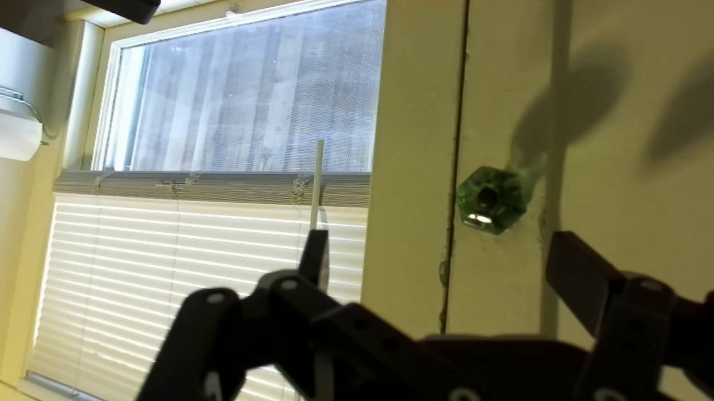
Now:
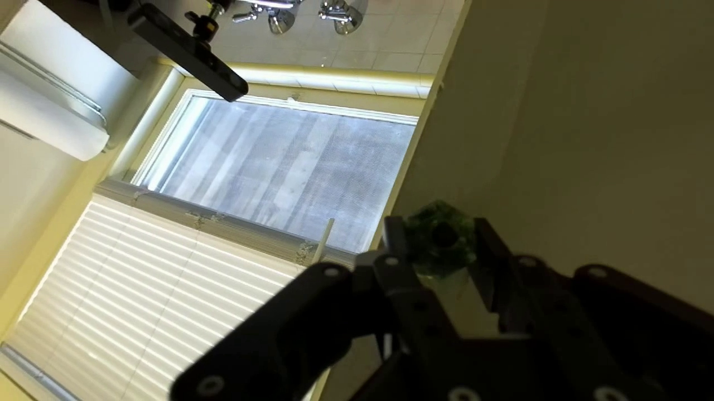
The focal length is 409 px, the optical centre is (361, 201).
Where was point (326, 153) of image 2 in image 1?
[292, 67]
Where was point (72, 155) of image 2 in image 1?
[9, 157]
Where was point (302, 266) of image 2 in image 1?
[303, 206]
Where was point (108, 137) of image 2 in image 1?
[41, 125]
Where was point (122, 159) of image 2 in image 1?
[71, 146]
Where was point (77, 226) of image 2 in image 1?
[52, 233]
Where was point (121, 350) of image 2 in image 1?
[143, 348]
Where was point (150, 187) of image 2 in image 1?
[117, 167]
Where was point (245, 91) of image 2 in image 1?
[157, 4]
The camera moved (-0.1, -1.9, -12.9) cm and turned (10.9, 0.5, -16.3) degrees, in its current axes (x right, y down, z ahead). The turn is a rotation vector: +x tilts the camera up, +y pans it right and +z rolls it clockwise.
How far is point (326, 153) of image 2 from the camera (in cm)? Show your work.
Match in image 1: (292, 67)
Lens distortion: small
Without the rotation = (292, 67) rotated by (-10.9, -0.5, 16.3) degrees = (320, 134)
Parallax in y = 134 - 153 = -19 px
Pixels from centre = 134 - 201 = -67 px
Depth = (focal length × move down - pixels from centre × move ahead) / parallax = (409 × (-1.9) - (-67) × (-12.9)) / (-19) = (-777.1 - 864.3) / (-19) = -1641.4 / (-19) = 86.4 cm
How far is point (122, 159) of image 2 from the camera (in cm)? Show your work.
Match in image 1: (71, 146)
Lens distortion: small
Without the rotation = (71, 146) rotated by (-10.9, -0.5, 16.3) degrees = (89, 145)
Parallax in x = 89 - 122 = -33 px
Pixels from centre = 89 - 361 = -272 px
Depth = (focal length × move right - pixels from centre × move ahead) / parallax = (409 × (-0.1) - (-272) × (-12.9)) / (-33) = (-40.9 - 3508.8) / (-33) = -3549.7 / (-33) = 107.6 cm
